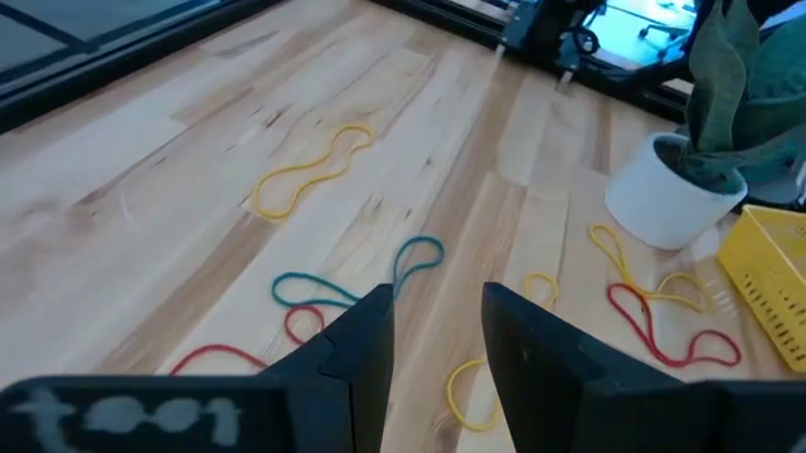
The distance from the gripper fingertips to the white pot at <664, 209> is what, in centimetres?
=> 35.9
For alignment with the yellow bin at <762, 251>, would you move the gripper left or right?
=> right
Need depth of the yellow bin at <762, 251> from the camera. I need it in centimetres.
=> 35.9
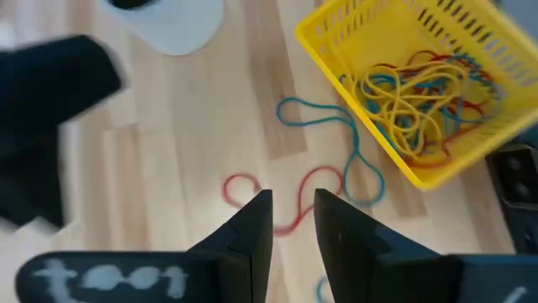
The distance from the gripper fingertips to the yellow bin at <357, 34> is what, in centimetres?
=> 20.3
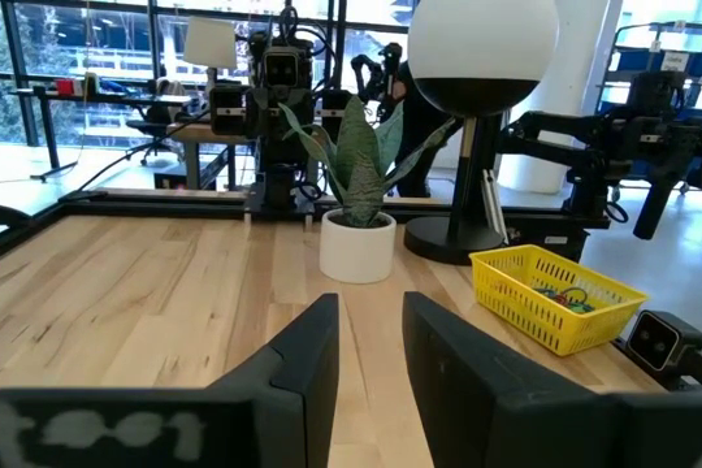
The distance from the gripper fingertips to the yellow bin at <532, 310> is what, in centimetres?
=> 37.8
